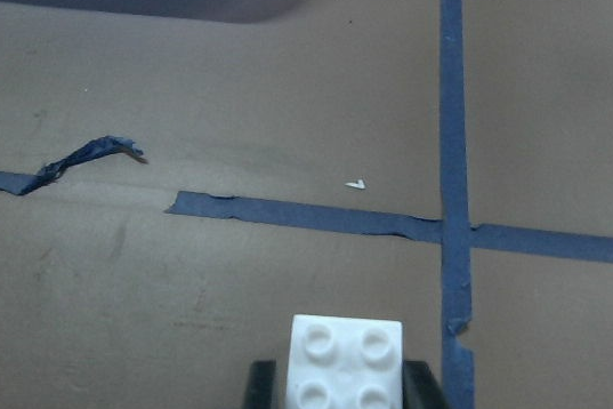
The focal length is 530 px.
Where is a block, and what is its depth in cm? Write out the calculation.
Pixel: (344, 374)
Opposite edges: (287, 376), (401, 384)
Apparent size = √((401 − 287)² + (384 − 376)²) = 114 px
Physical size ≈ 3.0 cm
Distance = focal length × physical size ÷ apparent size = 530 × 3.0 ÷ 114 = 13.9 cm
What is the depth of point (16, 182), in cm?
20.8
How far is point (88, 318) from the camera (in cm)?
17.8
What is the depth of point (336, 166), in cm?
20.7
